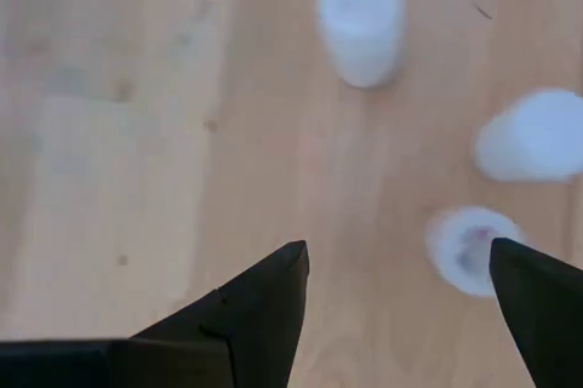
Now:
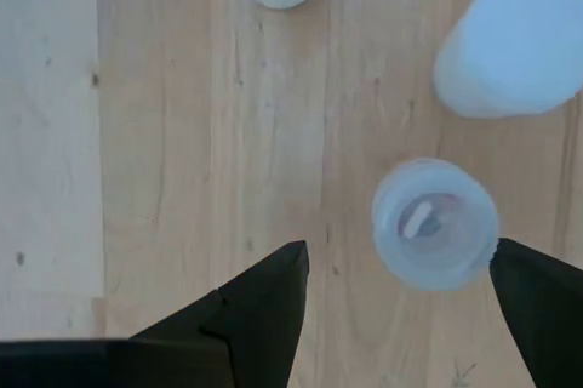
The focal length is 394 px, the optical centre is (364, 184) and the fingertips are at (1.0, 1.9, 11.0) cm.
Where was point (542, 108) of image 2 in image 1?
[556, 179]
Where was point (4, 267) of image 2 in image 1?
[108, 266]
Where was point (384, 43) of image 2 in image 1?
[437, 123]
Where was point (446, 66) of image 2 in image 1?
[487, 145]
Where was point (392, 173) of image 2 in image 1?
[435, 218]
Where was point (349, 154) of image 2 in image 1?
[403, 201]
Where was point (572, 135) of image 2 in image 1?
[574, 202]
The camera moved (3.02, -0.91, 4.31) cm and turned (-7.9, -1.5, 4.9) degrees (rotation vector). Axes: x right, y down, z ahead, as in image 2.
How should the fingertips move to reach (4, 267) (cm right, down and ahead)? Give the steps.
In image 1: (108, 266)
Lens distortion: small
With the camera's turn undone = (108, 266) rotated by (7.9, 1.5, -4.9) degrees = (133, 230)
Shift in x = 133 - 4 = 129 px
Pixels from centre = 133 - 364 = -231 px
Depth = (focal length * move right - pixels from centre * move ahead) / shift = (394 * 3.02 - (-231) * 4.31) / 129 = (1189.88 - (-995.61)) / 129 = 2185.49 / 129 = 16.9 cm
Right of the camera ~ -15.7 cm
Down from the camera ~ 3.6 cm
From the fingertips = (right, down, depth) - fingertips = (-15.7, 3.6, 16.9) - (1.0, 1.9, 11.0) = (-16.7, 1.7, 5.9) cm
Between the fingers? no
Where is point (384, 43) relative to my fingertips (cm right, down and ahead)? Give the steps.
In image 1: (437, 123)
Lens distortion: small
With the camera's turn undone = (437, 123) rotated by (7.9, 1.5, -4.9) degrees = (442, 59)
Shift in x = 442 - 384 = 58 px
Pixels from centre = 442 - 364 = 78 px
Depth = (focal length * move right - pixels from centre * move ahead) / shift = (394 * 3.02 - 78 * 4.31) / 58 = (1189.88 - 336.18) / 58 = 853.7 / 58 = 14.7 cm
Right of the camera = (x - centre x) * depth / focal length = (384 - 364) * 14.7 / 394 = 0.7 cm
Down from the camera = (y - centre y) * depth / focal length = (43 - 184) * 14.7 / 394 = -5.3 cm
From the fingertips = (right, down, depth) - fingertips = (0.7, -5.3, 14.7) - (1.0, 1.9, 11.0) = (-0.3, -7.2, 3.7) cm
Between the fingers? no
